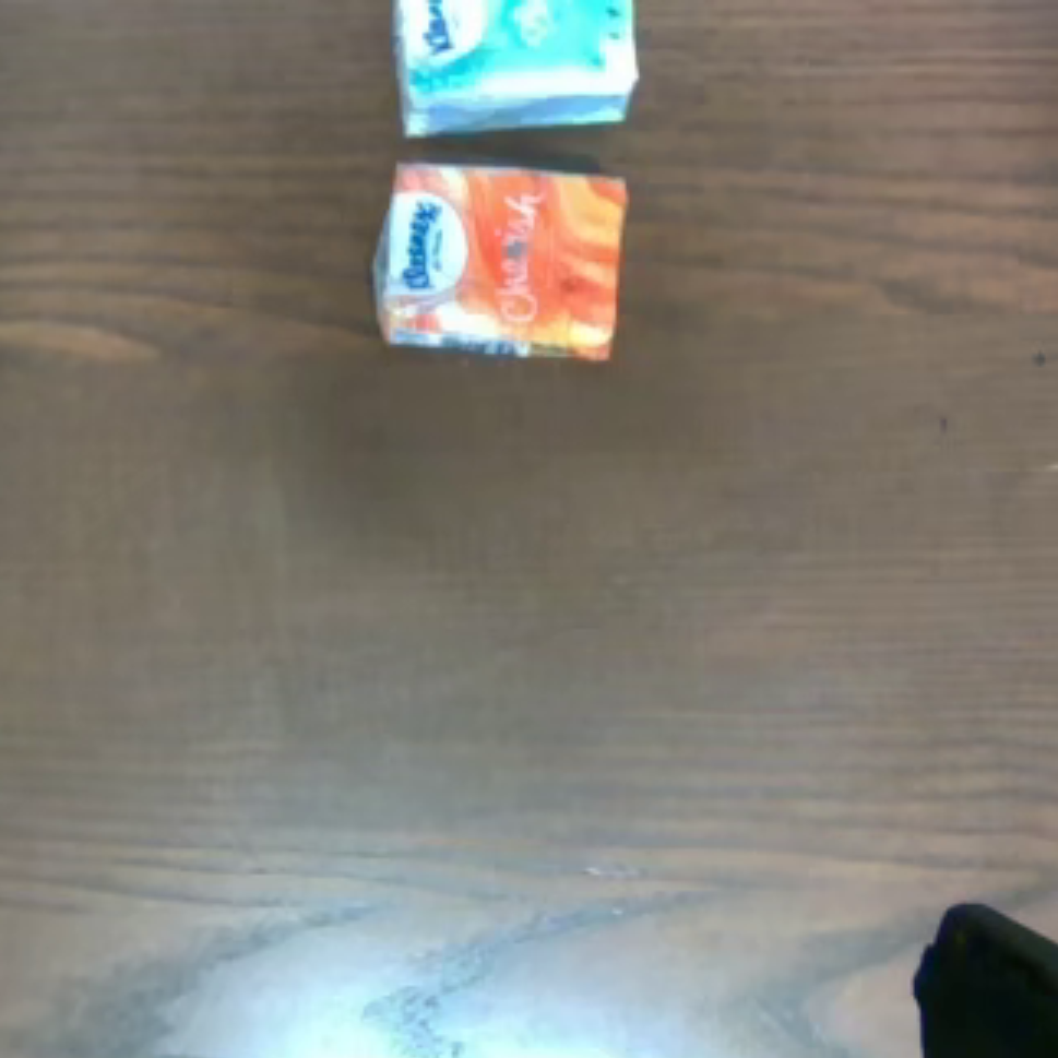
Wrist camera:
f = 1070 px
Cutting away the image from the top down, is the small teal-green packet at (509, 63) gone before the orange pack? -> yes
Suppose the photo is turned upside down. Does the small teal-green packet at (509, 63) end up nearer the top than the orange pack? -> no
